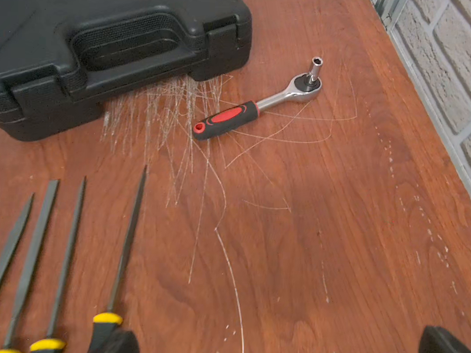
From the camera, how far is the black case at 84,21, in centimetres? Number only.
27.9

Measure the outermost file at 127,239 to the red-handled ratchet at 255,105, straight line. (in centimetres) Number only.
16.1

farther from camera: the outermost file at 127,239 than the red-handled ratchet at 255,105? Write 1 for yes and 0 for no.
0

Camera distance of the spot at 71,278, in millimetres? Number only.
237

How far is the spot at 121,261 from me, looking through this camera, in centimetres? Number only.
23.9

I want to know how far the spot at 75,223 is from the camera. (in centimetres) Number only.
25.3

